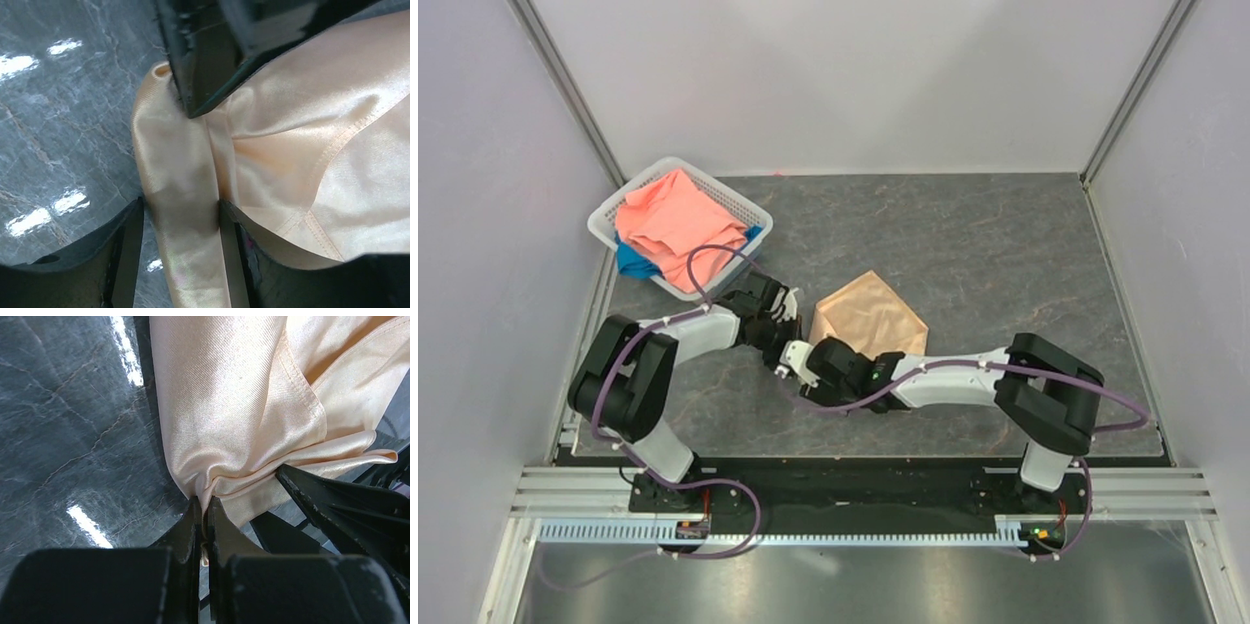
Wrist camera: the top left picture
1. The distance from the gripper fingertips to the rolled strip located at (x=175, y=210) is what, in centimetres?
0.5
